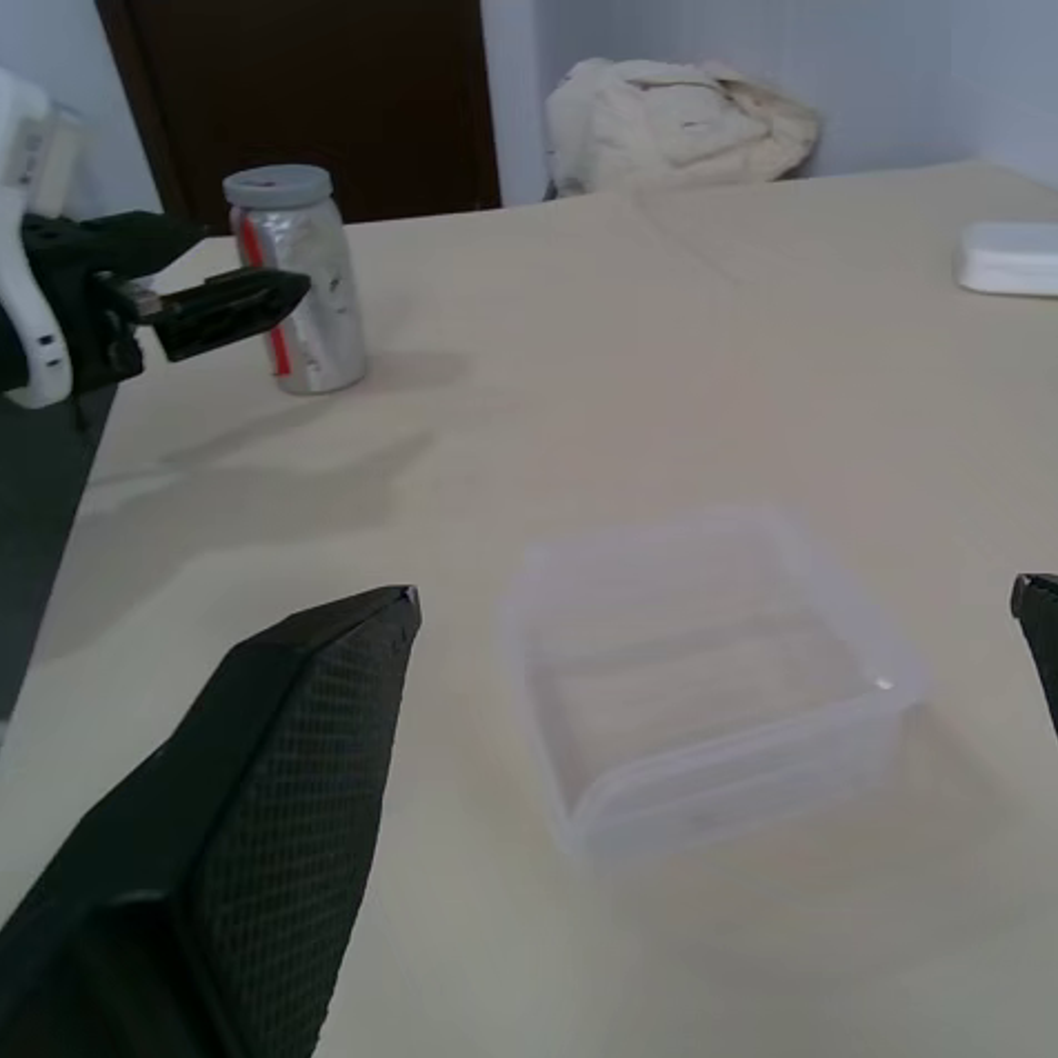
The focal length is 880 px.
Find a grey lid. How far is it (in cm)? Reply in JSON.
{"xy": [278, 187], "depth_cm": 41.8}
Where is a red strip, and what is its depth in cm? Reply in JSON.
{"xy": [250, 234], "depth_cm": 42.2}
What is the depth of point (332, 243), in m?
0.444
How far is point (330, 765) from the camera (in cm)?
7.4
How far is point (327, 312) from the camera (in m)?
0.456
